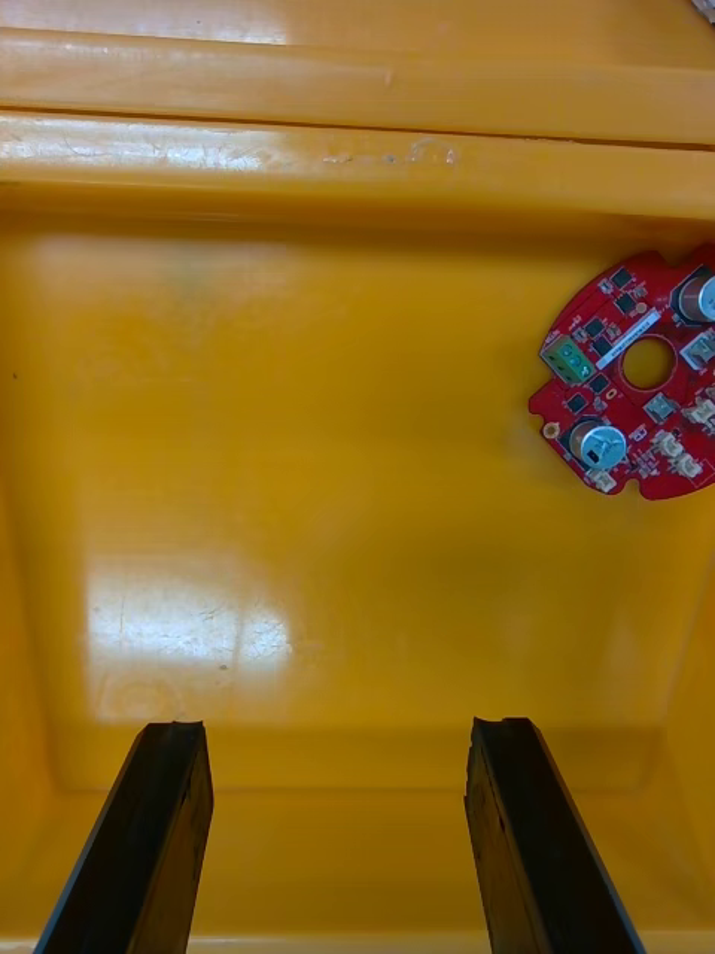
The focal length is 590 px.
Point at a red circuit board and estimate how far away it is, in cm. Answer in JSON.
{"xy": [621, 306], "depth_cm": 21.1}
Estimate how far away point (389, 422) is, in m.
0.227
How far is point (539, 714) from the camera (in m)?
0.281
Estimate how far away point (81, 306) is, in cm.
20.8
